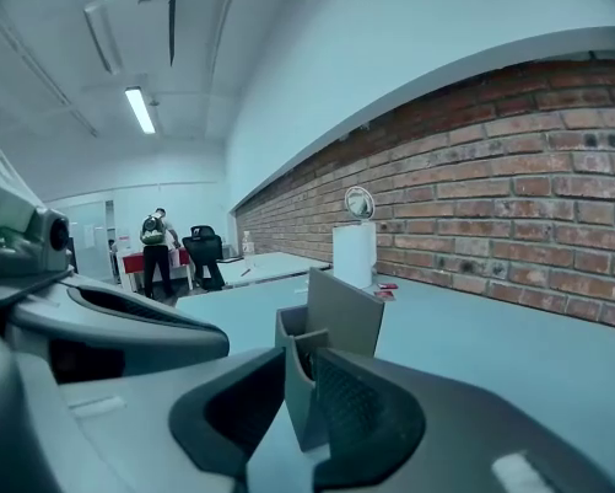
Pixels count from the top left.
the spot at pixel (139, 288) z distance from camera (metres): 2.66
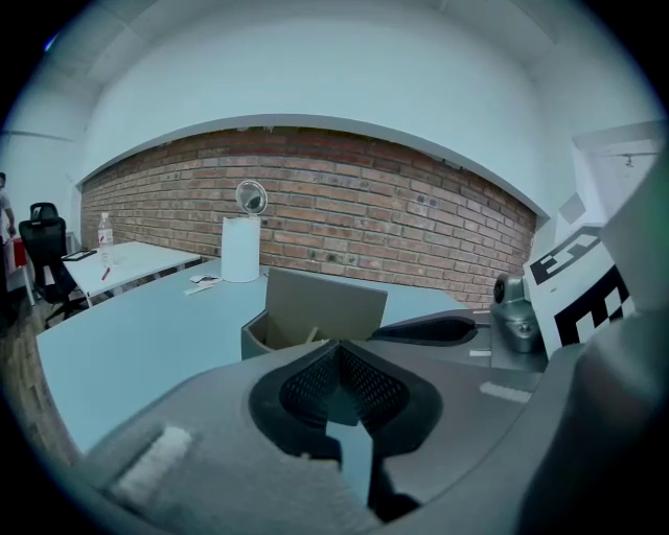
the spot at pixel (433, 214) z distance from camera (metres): 0.68
